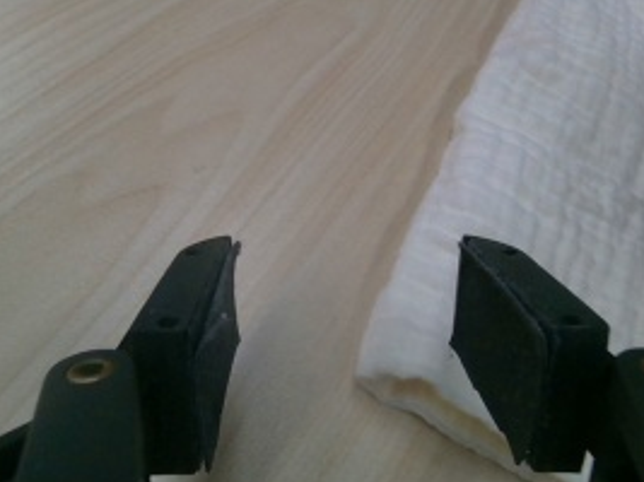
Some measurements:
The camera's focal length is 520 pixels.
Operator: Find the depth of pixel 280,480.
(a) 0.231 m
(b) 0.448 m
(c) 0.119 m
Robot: (c)
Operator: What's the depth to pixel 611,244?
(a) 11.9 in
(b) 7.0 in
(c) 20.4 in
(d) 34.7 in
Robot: (b)
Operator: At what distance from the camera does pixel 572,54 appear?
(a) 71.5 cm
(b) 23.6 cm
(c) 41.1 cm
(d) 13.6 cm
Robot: (b)
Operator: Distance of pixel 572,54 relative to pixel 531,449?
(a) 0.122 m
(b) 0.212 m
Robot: (b)
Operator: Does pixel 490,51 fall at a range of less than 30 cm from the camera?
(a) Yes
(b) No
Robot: (a)
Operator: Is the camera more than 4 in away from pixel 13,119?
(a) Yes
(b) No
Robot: (a)
